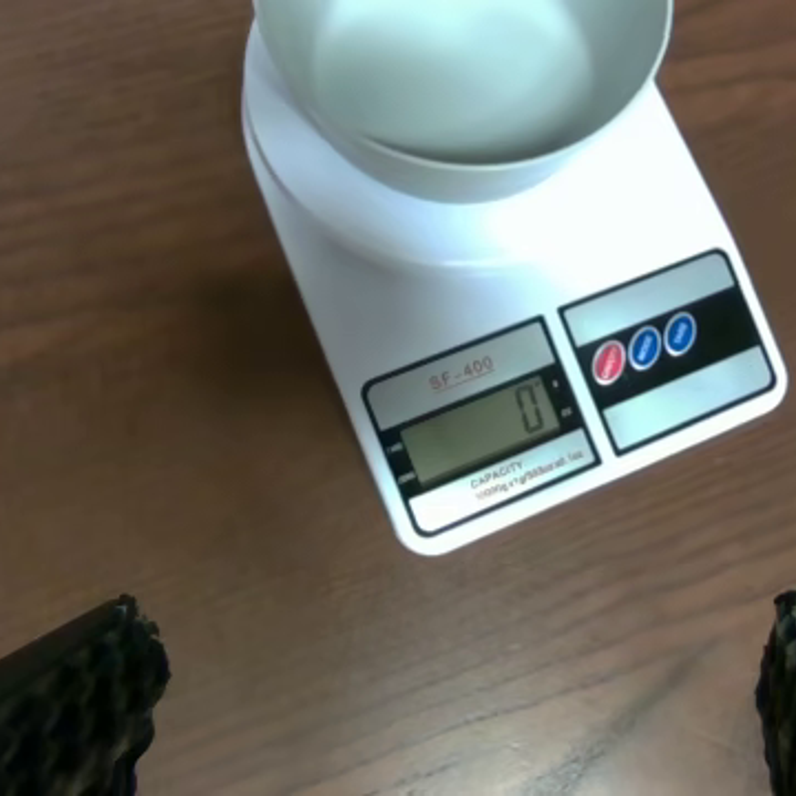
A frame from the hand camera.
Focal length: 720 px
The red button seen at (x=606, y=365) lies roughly 169 mm from the fingertips.
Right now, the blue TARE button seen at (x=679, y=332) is 186 mm from the gripper tips.
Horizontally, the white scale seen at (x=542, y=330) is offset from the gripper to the right.
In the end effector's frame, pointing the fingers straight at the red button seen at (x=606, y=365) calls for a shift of 48 mm to the right and 28 mm down.
